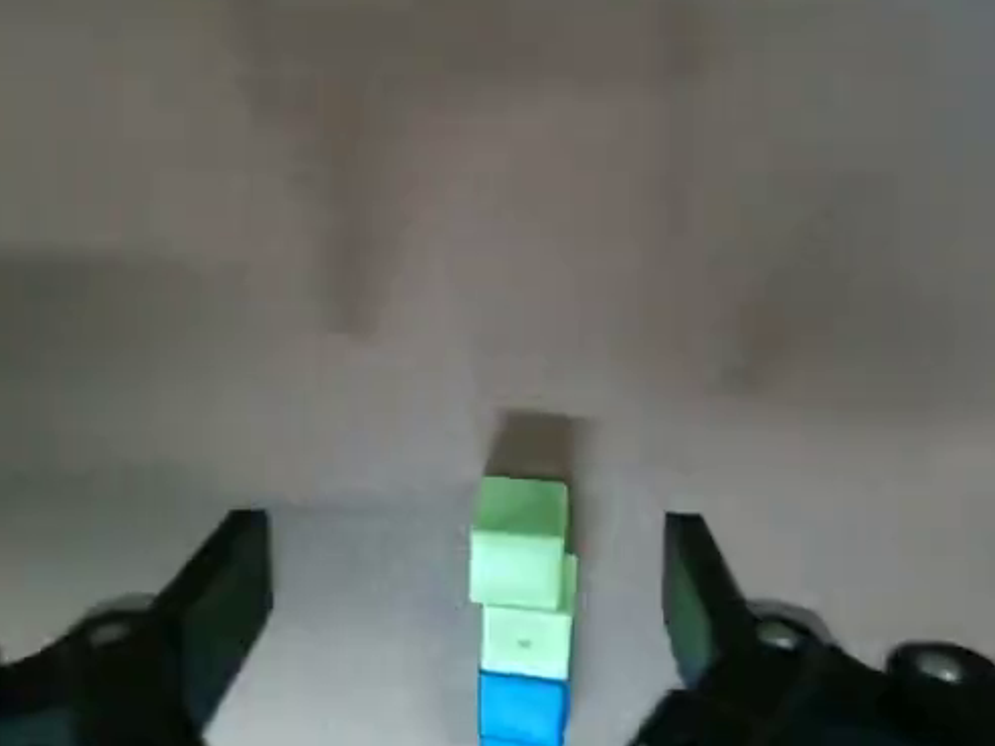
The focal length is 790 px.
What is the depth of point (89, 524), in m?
0.195
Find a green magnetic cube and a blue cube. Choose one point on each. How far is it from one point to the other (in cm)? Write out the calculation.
Green magnetic cube: pixel (520, 516), depth ≈ 16.7 cm
Blue cube: pixel (520, 708), depth ≈ 18.0 cm
Gap in the image plane ≈ 4.9 cm
Depth gap = 18.0 − 16.7 = 1.3 cm
Total distance = √(gap in the image plane² + depth gap²) = √(4.9² + 1.3²) = 5.1 cm
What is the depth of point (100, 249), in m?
0.169
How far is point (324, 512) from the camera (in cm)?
18.5
